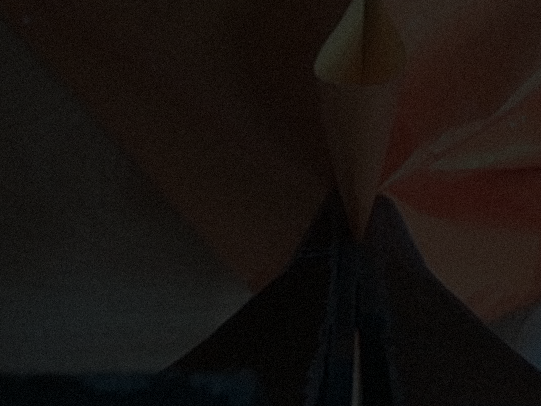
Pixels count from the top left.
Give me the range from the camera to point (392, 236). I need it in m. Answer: 0.121 meters.
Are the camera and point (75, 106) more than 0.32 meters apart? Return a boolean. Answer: False
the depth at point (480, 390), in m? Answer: 0.076 meters.
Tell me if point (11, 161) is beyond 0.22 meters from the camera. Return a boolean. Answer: False
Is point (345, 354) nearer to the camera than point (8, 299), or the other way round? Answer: Point (345, 354).
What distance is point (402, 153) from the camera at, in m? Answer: 0.139 meters.
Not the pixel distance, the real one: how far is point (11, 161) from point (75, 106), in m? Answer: 0.015 meters.
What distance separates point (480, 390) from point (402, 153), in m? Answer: 0.068 meters.
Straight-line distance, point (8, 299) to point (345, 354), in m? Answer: 0.088 meters.
